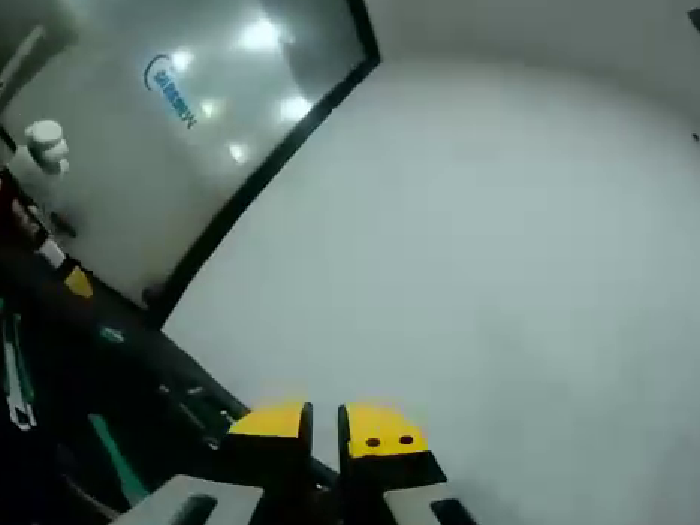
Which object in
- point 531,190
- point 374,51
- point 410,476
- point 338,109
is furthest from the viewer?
point 374,51

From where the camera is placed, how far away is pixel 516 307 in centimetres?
61.0

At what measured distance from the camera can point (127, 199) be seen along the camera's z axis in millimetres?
686

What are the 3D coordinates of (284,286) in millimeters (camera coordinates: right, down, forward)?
(-168, 62, 805)

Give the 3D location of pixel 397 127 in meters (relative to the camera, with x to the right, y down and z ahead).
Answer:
(0.170, -0.470, 1.030)

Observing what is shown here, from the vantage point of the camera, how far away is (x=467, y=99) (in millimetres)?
1025

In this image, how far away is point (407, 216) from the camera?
816mm

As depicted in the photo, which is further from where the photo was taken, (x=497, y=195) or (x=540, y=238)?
(x=497, y=195)

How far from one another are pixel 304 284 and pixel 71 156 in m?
0.696

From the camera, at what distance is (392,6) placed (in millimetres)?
1107

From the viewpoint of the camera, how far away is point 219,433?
11.58 inches

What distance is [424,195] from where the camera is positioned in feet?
2.749

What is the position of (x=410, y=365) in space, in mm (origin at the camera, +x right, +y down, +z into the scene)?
(126, 211, 617)

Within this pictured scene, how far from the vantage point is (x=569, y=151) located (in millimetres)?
778

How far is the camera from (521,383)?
527 mm

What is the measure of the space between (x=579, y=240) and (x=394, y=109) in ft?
2.639

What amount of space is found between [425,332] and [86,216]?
2.863ft

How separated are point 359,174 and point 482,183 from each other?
37.1 centimetres

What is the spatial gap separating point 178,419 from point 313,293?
0.530 m

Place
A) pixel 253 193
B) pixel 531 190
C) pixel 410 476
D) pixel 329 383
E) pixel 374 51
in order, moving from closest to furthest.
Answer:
1. pixel 410 476
2. pixel 329 383
3. pixel 531 190
4. pixel 253 193
5. pixel 374 51

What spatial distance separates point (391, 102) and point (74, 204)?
1.141 metres

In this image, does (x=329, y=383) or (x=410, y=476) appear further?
(x=329, y=383)

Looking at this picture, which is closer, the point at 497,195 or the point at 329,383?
the point at 329,383
